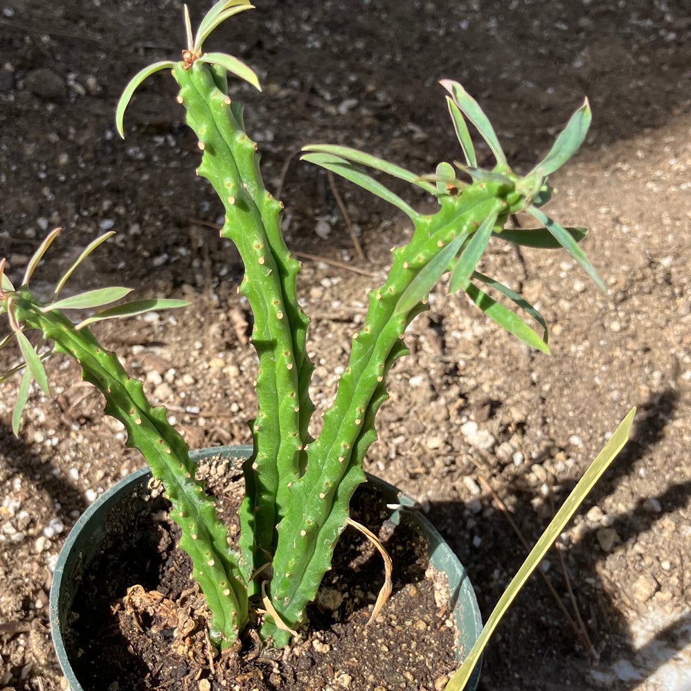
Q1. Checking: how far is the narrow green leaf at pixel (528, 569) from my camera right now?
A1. Along the camera's viewing axis, the narrow green leaf at pixel (528, 569) is 0.283 m out.

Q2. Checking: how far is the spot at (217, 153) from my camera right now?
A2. Along the camera's viewing axis, the spot at (217, 153) is 0.271 m out.

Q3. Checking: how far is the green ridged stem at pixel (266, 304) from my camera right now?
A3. Along the camera's viewing axis, the green ridged stem at pixel (266, 304) is 0.284 m out.

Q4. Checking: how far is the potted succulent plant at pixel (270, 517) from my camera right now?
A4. Along the camera's viewing axis, the potted succulent plant at pixel (270, 517) is 0.330 m out.

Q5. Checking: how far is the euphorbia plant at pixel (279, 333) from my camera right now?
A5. Along the camera's viewing axis, the euphorbia plant at pixel (279, 333) is 0.286 m out.

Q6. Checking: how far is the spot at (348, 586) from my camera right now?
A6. Along the camera's viewing axis, the spot at (348, 586) is 0.357 m out.

